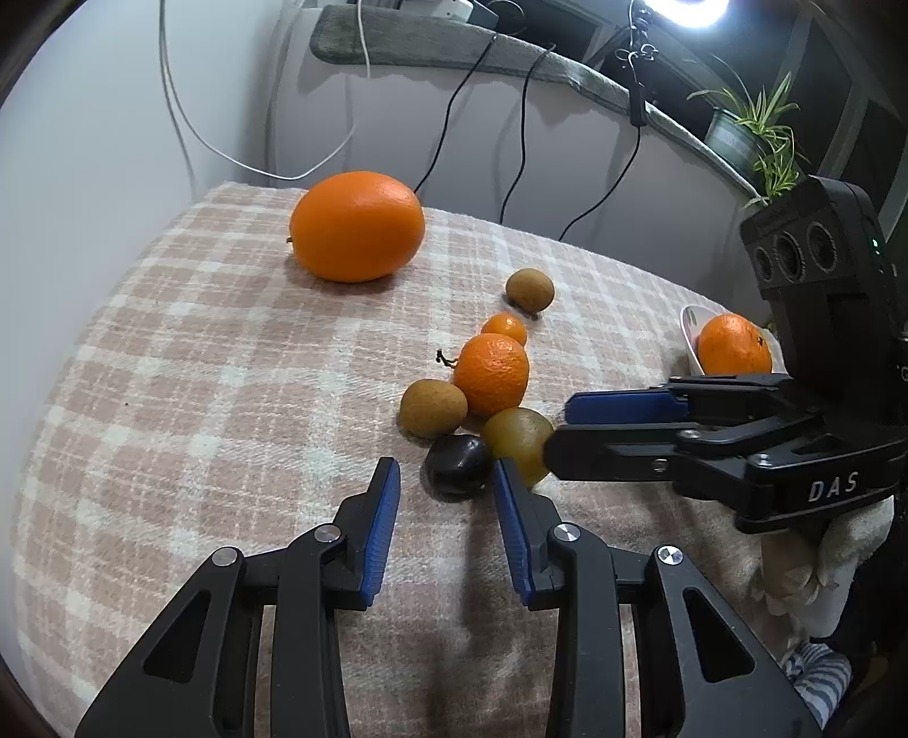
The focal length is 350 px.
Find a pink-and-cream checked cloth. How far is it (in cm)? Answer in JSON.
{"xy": [169, 397], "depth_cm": 11.7}
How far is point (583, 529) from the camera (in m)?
0.077
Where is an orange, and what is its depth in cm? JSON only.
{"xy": [733, 345], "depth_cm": 19.6}
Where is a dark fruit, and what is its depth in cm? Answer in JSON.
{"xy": [458, 465], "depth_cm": 12.1}
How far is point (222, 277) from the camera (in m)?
0.168
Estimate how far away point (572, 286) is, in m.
0.259
